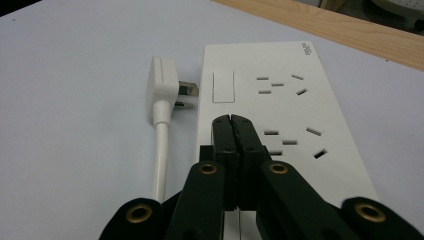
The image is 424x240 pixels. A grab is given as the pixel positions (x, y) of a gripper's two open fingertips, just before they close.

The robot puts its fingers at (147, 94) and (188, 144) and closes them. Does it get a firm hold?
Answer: No

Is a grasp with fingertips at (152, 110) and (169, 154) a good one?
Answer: No

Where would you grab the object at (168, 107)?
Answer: [[132, 130], [189, 131]]

